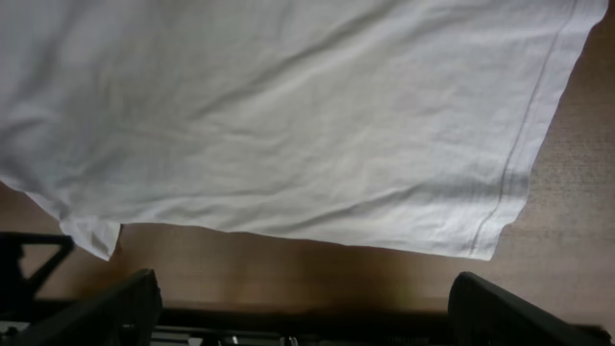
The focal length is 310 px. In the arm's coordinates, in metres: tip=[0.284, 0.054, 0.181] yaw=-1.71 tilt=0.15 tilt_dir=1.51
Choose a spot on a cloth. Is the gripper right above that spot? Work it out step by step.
Cloth: pixel (323, 120)
Going straight down, the gripper lands at: (340, 118)
Offset right in the picture ~ -0.015 m
Offset up in the picture ~ -0.003 m
Picture right, in the arm's axes = (cos(yaw), sin(yaw)) = (cos(-1.71), sin(-1.71)) = (-0.139, -0.990)
Picture up, in the arm's axes = (-sin(yaw), cos(yaw)) = (0.990, -0.139)
Move = offset right * picture right + offset up * picture up = -0.015 * (-0.139, -0.990) + (-0.003) * (0.990, -0.139) = (-0.001, 0.015) m
New position = tip + move = (0.284, 0.054) + (-0.001, 0.015) = (0.283, 0.069) m
Length of the move = sqrt((-0.001)**2 + 0.015**2) = 0.015 m
Lined up (within 0.02 m)? 0.015 < 0.02, so yes
